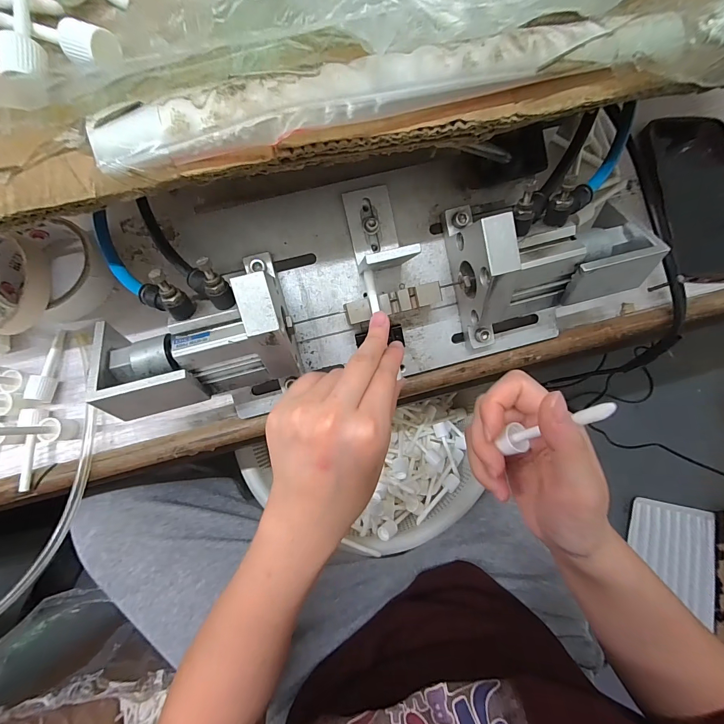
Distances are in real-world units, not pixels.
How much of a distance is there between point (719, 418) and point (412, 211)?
140.0 cm

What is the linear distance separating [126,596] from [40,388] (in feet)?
0.697

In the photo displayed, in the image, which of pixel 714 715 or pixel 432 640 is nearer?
pixel 714 715

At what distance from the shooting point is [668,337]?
0.323 meters

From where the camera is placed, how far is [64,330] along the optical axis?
30.9 centimetres

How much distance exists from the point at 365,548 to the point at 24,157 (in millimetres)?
458

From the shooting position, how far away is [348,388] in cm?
19.5

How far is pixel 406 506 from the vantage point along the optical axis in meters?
0.463

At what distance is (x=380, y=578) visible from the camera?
0.394 m

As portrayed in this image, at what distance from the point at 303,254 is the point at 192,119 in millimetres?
116

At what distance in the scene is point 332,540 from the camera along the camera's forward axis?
20.7cm

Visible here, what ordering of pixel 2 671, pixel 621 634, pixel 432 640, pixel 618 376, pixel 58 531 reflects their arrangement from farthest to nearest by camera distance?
1. pixel 618 376
2. pixel 2 671
3. pixel 432 640
4. pixel 58 531
5. pixel 621 634

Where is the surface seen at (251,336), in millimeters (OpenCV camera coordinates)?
(-67, -15, 210)

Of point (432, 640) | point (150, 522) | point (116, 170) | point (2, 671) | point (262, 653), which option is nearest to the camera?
point (116, 170)

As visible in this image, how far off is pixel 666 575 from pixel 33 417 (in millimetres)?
1453

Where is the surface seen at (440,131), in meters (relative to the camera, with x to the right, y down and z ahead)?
(0.042, -0.122, 0.183)

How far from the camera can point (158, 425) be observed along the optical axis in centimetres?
29.5

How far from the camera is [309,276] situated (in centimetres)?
27.3

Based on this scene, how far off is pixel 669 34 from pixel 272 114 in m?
0.205

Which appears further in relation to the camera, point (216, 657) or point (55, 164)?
point (216, 657)

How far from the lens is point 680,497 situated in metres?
1.024

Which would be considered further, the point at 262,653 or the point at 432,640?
the point at 432,640

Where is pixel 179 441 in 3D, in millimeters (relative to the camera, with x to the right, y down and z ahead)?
(-151, 66, 287)
